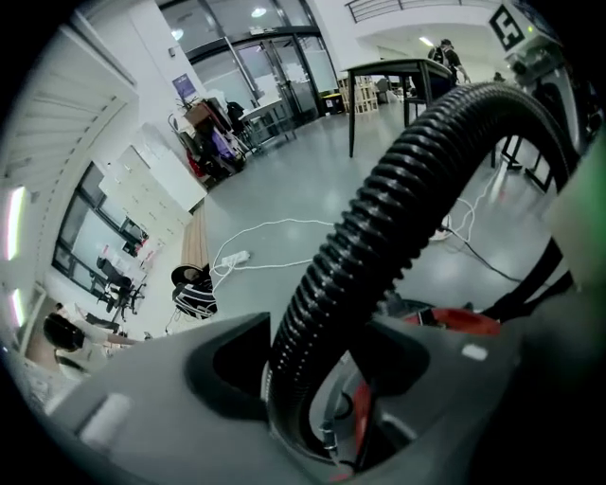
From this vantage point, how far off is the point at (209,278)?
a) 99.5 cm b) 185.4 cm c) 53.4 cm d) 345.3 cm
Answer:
a) 99.5 cm
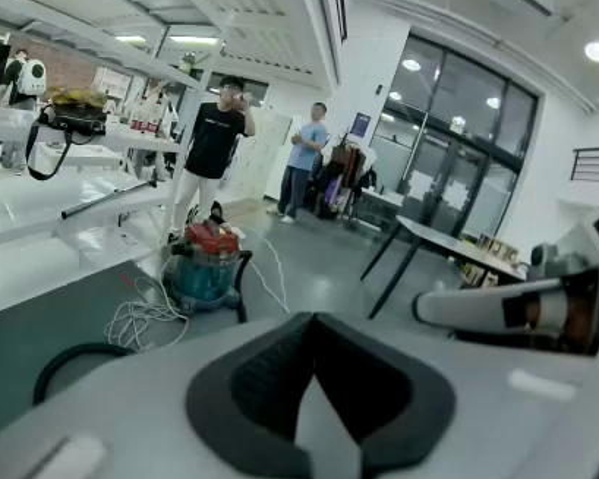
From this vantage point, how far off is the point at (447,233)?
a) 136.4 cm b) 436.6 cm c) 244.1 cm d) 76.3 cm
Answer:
b) 436.6 cm
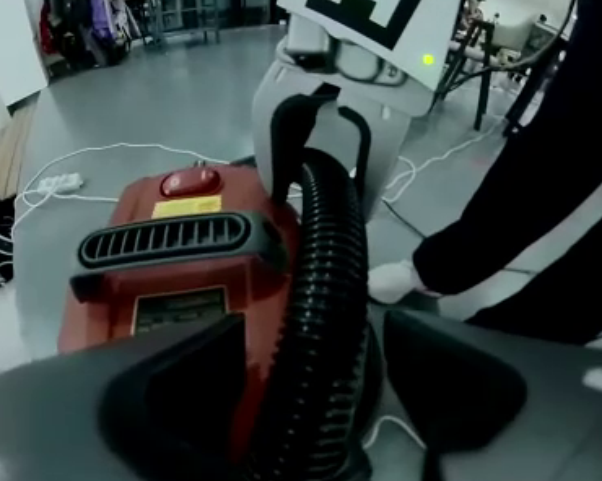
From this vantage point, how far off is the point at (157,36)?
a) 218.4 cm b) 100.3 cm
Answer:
a) 218.4 cm
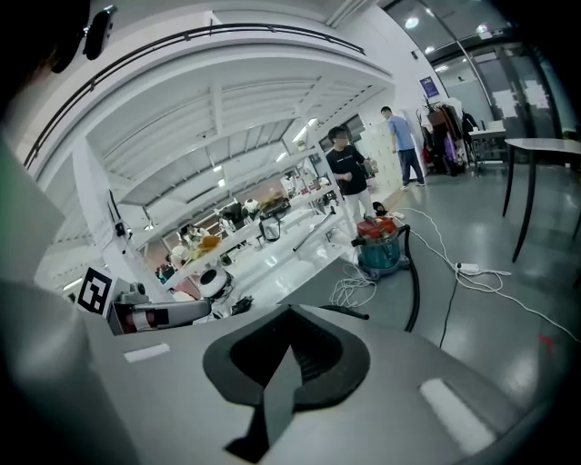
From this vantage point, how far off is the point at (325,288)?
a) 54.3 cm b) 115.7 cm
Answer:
b) 115.7 cm
